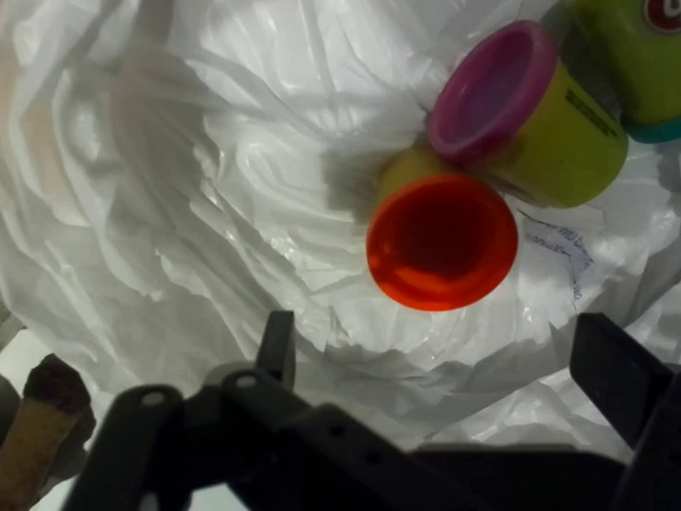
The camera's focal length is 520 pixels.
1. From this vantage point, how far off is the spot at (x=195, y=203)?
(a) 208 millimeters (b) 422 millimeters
(a) 208 millimeters
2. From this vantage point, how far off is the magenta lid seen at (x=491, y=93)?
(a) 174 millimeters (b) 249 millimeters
(a) 174 millimeters
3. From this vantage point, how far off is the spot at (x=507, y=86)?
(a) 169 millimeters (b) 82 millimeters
(a) 169 millimeters
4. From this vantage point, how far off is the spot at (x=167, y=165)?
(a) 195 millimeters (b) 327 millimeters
(a) 195 millimeters
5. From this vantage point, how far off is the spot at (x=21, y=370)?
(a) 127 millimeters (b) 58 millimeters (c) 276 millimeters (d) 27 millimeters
(c) 276 millimeters
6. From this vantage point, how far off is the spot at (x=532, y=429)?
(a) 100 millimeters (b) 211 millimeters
(b) 211 millimeters
